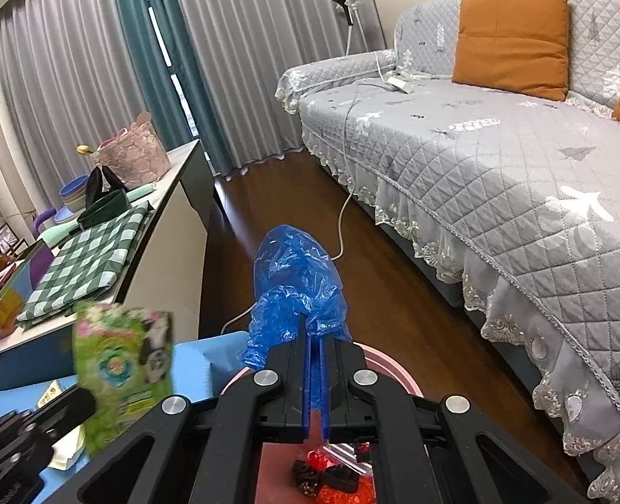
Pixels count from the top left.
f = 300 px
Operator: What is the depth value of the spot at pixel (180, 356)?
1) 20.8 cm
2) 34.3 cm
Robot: 2) 34.3 cm
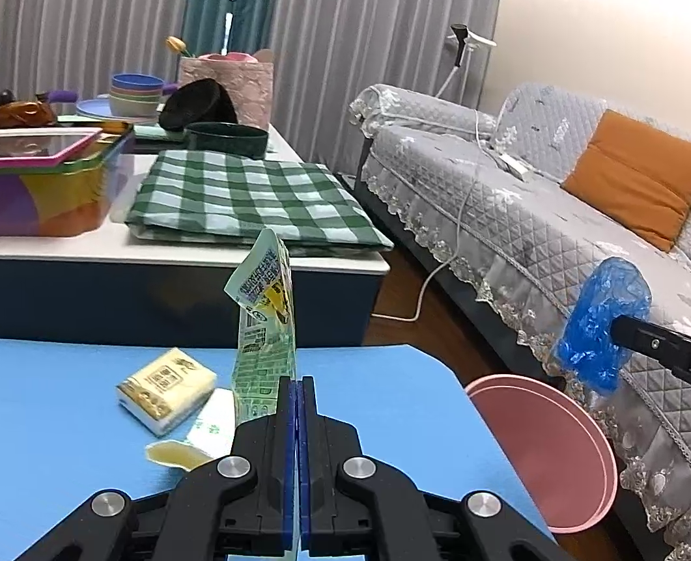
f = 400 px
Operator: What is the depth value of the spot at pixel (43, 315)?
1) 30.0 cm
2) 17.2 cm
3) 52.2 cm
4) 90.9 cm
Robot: 1) 30.0 cm
